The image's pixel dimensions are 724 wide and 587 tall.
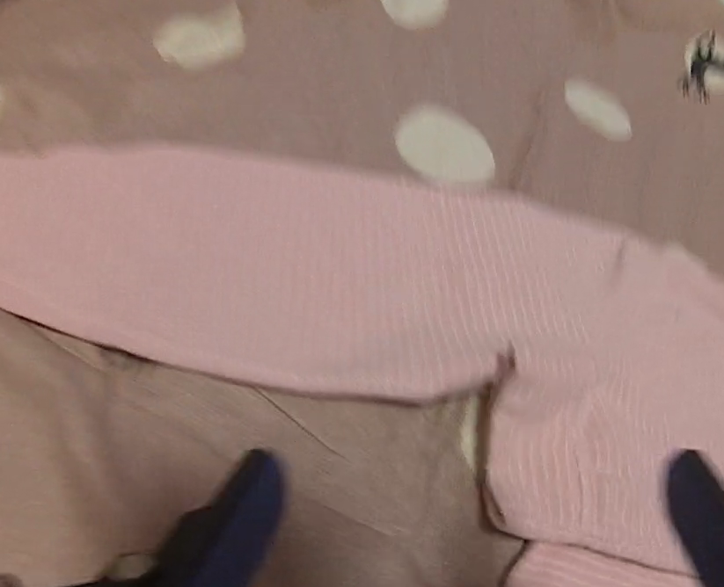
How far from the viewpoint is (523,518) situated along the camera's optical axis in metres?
0.21

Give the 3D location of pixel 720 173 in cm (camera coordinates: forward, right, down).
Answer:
(42.7, 33.7, -12.2)

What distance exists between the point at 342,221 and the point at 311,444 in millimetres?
123

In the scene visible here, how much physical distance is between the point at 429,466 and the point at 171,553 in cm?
16.0

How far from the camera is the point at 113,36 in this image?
1.089ft

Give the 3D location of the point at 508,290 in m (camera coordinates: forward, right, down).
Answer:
(0.287, 0.080, -0.002)

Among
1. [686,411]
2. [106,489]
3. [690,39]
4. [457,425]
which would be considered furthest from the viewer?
[690,39]

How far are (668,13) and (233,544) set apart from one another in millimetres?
620

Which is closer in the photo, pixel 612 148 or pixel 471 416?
pixel 471 416

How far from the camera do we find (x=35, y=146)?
263mm

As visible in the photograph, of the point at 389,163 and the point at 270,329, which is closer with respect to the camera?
the point at 270,329

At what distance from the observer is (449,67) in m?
0.40

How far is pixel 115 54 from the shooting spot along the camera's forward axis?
32.1 cm

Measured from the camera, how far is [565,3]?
1.485 feet

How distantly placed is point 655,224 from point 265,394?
0.31 m

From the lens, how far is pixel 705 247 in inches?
14.36

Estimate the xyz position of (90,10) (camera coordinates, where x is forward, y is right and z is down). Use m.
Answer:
(0.348, -0.228, -0.220)

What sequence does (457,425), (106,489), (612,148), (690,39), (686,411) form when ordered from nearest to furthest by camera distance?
(106,489)
(457,425)
(686,411)
(612,148)
(690,39)

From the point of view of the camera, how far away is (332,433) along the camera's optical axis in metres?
0.22

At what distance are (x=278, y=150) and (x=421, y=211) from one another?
3.59 inches

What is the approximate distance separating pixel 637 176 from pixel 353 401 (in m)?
0.31

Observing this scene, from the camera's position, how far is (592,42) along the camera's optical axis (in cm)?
46.2

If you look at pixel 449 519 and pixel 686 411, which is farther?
pixel 686 411
